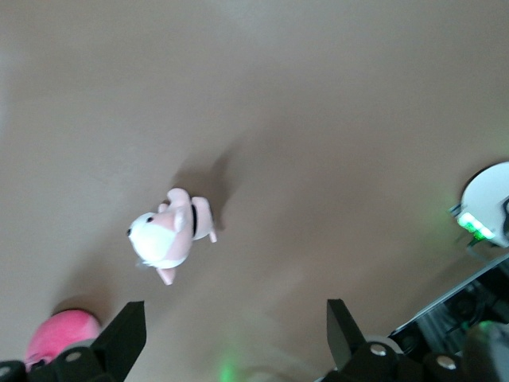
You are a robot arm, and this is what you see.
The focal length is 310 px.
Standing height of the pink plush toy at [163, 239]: 17 centimetres
